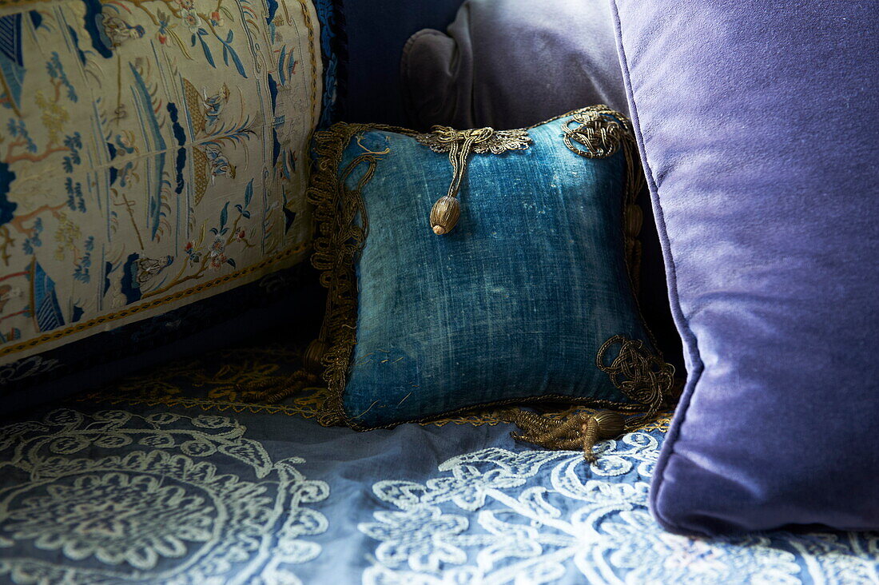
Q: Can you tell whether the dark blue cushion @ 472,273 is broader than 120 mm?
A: yes
